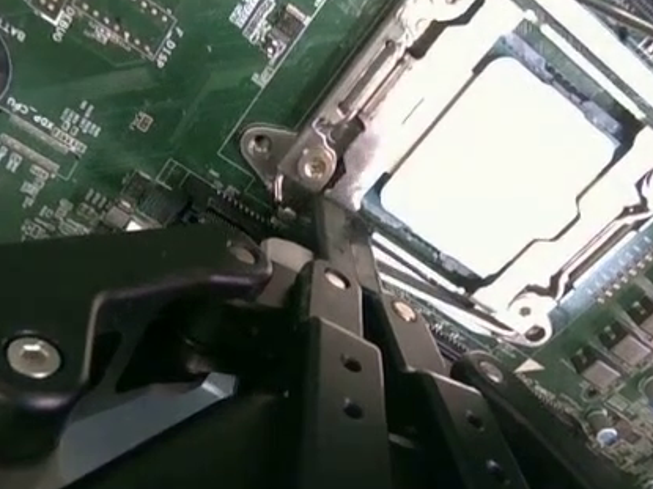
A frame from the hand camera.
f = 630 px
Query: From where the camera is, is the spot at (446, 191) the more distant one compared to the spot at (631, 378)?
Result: no
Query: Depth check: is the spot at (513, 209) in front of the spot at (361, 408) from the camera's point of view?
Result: no
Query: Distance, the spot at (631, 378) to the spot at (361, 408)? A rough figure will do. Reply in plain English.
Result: That's roughly 14cm.
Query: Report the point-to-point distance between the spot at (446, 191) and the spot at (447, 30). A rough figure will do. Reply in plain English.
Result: That's roughly 4cm.
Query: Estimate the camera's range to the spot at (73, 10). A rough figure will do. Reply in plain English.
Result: Maybe 13cm.
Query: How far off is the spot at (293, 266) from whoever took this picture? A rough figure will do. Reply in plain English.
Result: Looks like 13cm.
